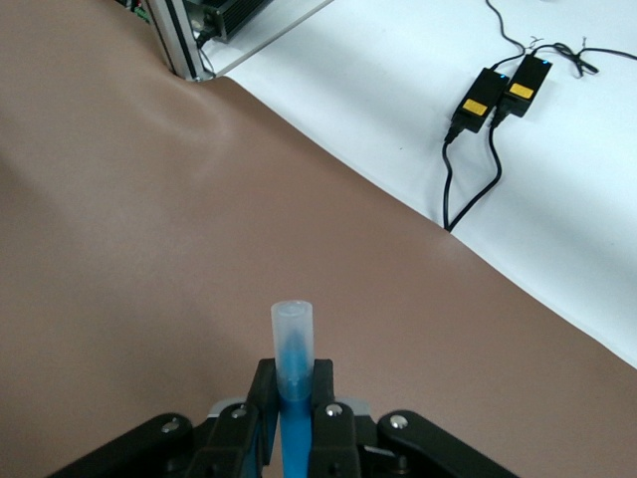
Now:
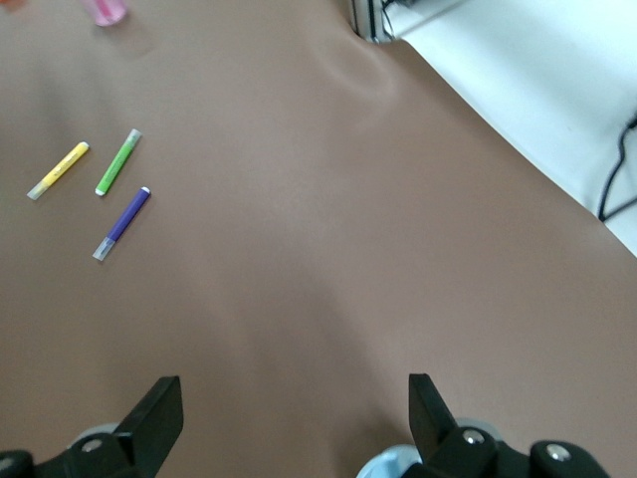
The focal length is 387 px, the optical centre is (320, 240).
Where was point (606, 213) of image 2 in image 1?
[449, 223]
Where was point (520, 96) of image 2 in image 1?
[351, 122]
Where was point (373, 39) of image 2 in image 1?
[194, 78]
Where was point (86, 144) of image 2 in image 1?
out of view
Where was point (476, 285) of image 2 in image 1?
[355, 321]
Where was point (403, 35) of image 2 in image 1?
[225, 72]
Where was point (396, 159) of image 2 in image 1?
[245, 204]
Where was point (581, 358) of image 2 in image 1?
[464, 367]
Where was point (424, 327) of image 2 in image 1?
hidden
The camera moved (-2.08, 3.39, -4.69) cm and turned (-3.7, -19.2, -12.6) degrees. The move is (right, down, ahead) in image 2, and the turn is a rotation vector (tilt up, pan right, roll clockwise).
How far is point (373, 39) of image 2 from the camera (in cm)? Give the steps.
Same point in image 1: (194, 78)
Lens distortion: small
With the camera's turn undone = (194, 78) rotated by (3.7, 19.2, 12.6) degrees = (366, 45)
Shift in x = 366 - 373 = -7 px, too small to triangulate
Depth by eye ≈ 64.5 cm
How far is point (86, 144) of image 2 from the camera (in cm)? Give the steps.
Same point in image 1: out of view, so can't triangulate
Depth by eye ≈ 68.3 cm
